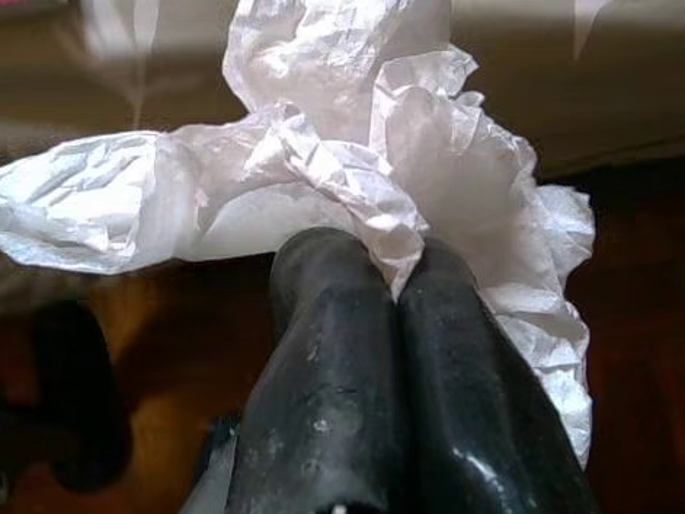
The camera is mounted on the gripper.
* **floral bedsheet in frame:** N
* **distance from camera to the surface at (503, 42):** 234 millimetres
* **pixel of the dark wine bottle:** dark wine bottle not visible
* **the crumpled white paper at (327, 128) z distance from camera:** 110 millimetres
